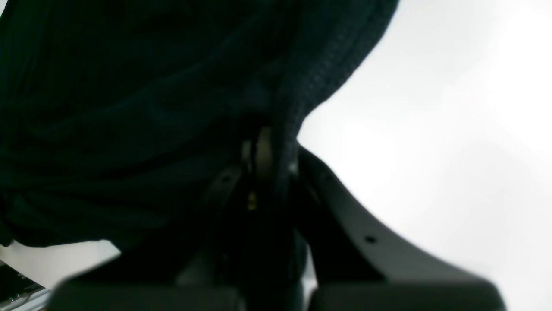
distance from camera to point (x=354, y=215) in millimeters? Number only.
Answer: 64
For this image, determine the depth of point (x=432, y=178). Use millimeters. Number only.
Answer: 183
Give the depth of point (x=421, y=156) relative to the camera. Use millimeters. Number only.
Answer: 182
